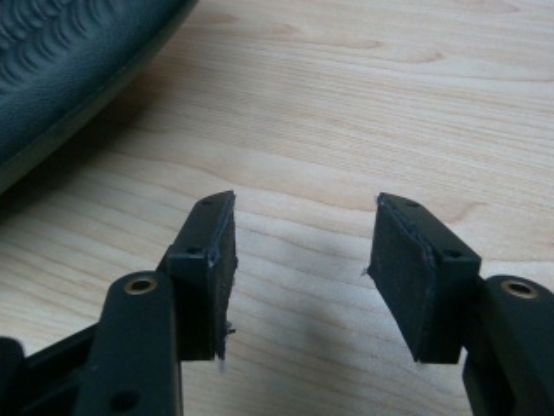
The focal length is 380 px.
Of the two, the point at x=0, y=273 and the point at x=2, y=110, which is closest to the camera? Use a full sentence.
Checking the point at x=0, y=273 against the point at x=2, y=110, the one with less depth is the point at x=2, y=110.
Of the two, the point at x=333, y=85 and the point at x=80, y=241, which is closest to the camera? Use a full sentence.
Checking the point at x=333, y=85 against the point at x=80, y=241, the one with less depth is the point at x=80, y=241.
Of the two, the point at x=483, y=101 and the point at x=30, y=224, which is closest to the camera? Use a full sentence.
Checking the point at x=483, y=101 against the point at x=30, y=224, the one with less depth is the point at x=30, y=224.
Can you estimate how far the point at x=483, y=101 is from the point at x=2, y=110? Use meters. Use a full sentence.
A straight line from the point at x=2, y=110 to the point at x=483, y=101 would be 0.203 metres long.
